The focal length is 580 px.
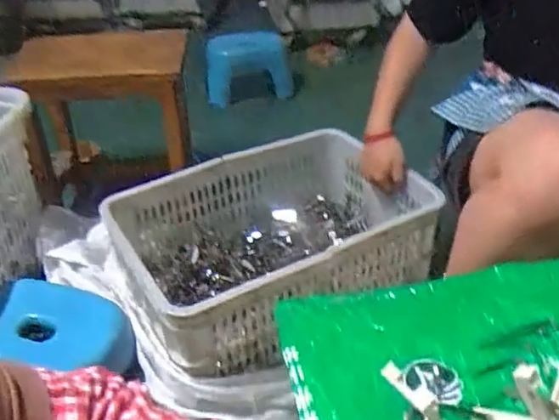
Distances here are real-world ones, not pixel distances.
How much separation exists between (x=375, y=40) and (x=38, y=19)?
4.618ft

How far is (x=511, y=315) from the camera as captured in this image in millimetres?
590

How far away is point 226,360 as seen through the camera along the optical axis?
891 mm

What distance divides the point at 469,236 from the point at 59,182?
0.962m

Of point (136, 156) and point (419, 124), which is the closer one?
point (419, 124)

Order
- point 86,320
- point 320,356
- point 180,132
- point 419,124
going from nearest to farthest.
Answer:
point 320,356
point 86,320
point 419,124
point 180,132

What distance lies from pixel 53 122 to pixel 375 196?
0.747 meters

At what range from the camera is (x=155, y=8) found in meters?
2.242

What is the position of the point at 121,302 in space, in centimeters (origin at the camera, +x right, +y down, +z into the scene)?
(-26.3, 15.4, 95.9)

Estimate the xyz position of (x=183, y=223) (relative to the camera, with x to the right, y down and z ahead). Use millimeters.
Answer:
(-192, 26, 1143)

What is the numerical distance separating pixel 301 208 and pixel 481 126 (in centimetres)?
38.5

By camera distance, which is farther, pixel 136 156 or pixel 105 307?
pixel 136 156

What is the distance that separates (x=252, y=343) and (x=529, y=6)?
2.586 feet

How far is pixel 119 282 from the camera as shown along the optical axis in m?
0.972

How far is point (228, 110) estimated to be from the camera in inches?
86.40

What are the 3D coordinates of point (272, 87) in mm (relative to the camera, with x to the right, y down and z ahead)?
(-25, -422, 1989)

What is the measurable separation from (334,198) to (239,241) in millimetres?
234

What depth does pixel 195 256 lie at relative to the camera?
108.2 centimetres

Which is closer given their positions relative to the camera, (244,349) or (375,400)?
(375,400)

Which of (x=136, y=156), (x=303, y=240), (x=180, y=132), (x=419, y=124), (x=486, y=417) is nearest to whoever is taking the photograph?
(x=486, y=417)

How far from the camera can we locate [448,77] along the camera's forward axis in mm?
1167

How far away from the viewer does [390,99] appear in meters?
1.240

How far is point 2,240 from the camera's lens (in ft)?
3.655
